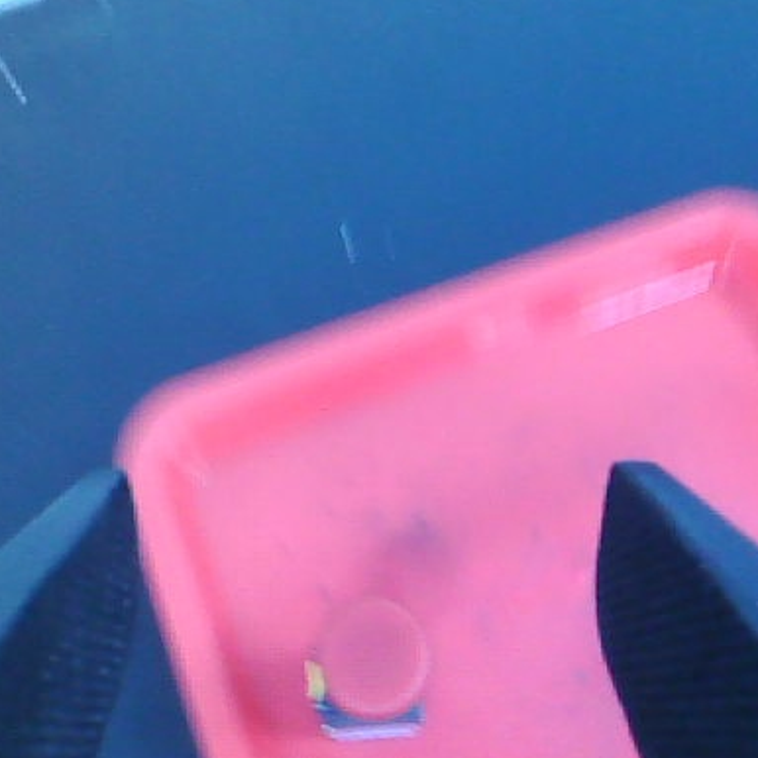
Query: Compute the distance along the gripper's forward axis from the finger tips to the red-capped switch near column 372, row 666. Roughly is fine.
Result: About 6 inches.
